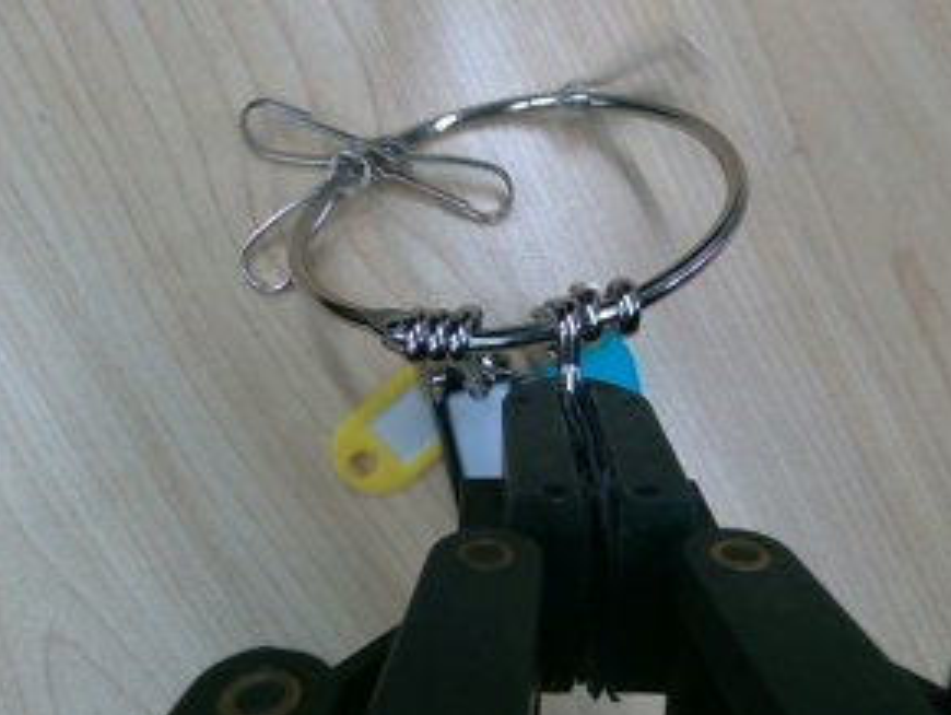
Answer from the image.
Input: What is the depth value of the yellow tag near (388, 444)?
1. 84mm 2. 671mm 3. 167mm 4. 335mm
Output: 3
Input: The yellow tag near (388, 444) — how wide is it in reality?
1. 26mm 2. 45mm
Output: 1
